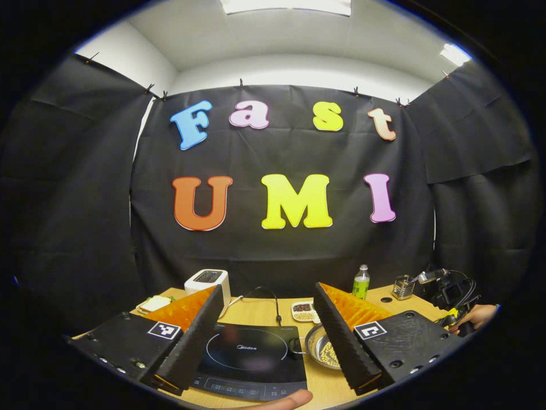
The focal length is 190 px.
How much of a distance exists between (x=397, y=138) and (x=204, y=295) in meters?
1.26

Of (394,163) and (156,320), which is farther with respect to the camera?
(394,163)

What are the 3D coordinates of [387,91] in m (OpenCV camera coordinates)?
(0.941, -1.070, 0.985)

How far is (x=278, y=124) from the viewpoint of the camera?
87.3cm

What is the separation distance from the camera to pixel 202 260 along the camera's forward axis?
74.4 centimetres

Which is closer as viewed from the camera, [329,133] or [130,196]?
[130,196]

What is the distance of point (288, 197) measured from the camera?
0.84 metres

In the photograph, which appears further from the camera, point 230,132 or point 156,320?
point 230,132

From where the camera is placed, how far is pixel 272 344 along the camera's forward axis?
32.4 cm

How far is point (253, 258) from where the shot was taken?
2.505 ft

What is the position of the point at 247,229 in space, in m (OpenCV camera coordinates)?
(-0.113, 0.122, 0.797)

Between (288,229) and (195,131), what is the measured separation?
74.8 centimetres

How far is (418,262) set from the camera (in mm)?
717

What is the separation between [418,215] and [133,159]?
160.5 cm

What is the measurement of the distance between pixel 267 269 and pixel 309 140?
0.74m

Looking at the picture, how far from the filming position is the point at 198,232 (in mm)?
766

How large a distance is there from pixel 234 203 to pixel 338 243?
1.731ft

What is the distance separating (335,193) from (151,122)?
113.2cm

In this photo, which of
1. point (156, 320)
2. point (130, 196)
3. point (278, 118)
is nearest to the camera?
point (156, 320)

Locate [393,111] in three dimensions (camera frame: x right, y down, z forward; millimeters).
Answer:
(840, -746, 906)

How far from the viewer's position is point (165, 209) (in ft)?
2.49

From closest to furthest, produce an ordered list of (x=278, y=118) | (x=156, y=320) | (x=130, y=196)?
(x=156, y=320), (x=130, y=196), (x=278, y=118)

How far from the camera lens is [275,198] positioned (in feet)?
2.74
